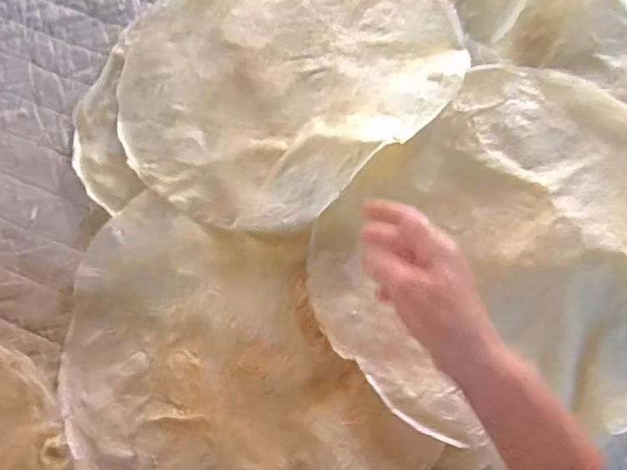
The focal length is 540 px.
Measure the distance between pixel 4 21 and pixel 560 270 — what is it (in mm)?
667

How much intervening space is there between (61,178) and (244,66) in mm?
224

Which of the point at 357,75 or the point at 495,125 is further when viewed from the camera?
the point at 357,75

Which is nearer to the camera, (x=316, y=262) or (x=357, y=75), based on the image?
(x=316, y=262)

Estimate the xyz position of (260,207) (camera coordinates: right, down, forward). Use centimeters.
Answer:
(-5.0, -2.5, 53.4)

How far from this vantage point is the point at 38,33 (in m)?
0.666

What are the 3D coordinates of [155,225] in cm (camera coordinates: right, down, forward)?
(-15.2, -0.8, 54.1)

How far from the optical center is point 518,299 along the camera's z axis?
1.526 ft

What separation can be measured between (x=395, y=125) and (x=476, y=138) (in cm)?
7.8

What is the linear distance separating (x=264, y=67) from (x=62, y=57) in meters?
0.238

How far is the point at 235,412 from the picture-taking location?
466 millimetres

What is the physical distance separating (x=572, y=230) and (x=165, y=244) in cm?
37.3

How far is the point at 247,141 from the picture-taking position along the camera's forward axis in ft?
1.841

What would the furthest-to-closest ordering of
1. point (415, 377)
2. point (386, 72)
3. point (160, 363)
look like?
point (386, 72)
point (160, 363)
point (415, 377)

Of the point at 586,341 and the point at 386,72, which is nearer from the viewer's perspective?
the point at 586,341

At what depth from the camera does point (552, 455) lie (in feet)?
0.973

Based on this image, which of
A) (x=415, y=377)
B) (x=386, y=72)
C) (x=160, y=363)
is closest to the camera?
(x=415, y=377)

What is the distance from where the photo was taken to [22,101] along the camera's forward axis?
634 mm

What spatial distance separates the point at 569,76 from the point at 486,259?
210mm

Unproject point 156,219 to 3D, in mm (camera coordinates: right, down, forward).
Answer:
(-152, -14, 544)

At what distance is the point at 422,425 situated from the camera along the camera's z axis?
0.431 meters

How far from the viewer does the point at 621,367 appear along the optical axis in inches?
17.46

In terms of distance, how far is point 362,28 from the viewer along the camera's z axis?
0.606 m
